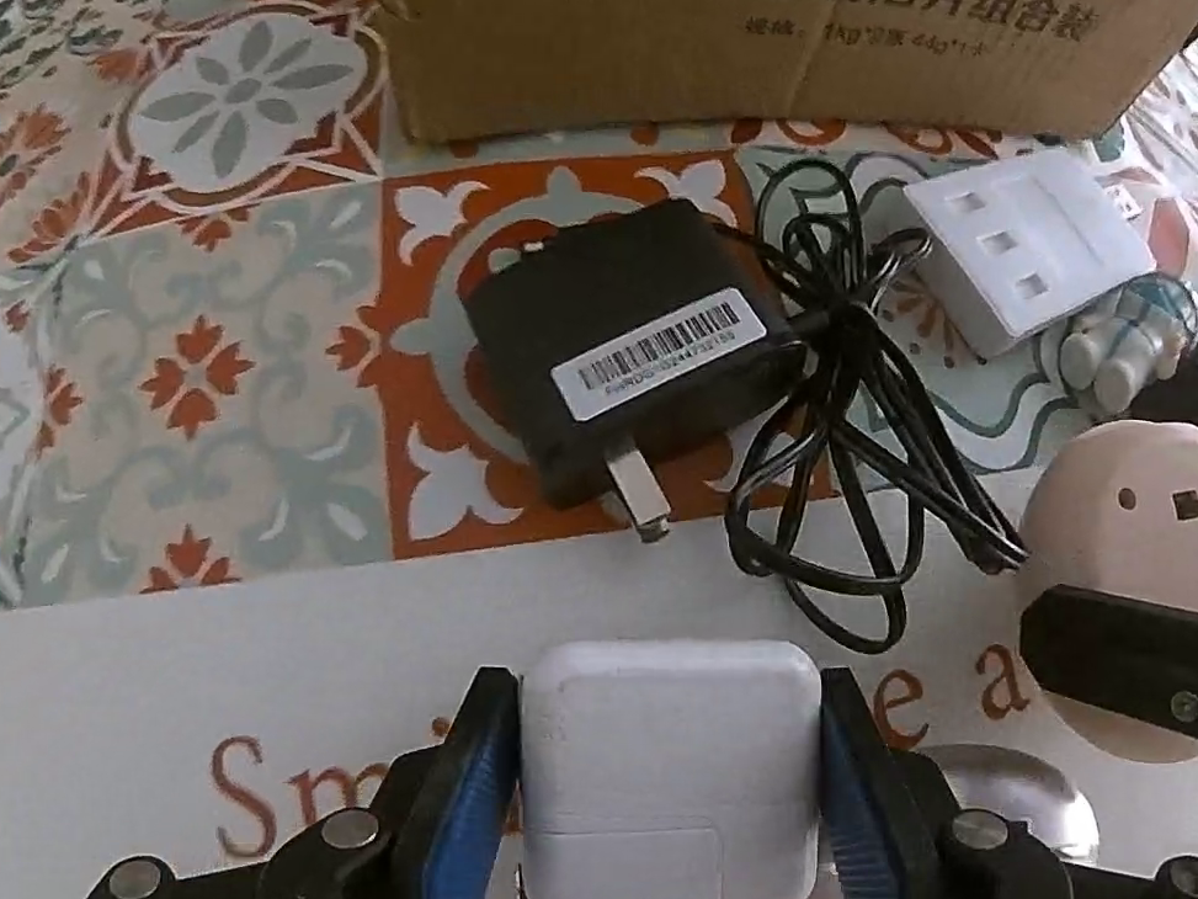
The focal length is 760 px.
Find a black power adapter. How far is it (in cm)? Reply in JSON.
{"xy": [629, 370], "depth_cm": 13.0}
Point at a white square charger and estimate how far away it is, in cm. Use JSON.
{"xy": [669, 785], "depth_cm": 9.9}
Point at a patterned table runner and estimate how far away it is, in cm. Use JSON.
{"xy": [94, 302], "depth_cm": 15.0}
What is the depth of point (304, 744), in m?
0.129
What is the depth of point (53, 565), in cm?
12.9
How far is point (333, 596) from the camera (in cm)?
13.9
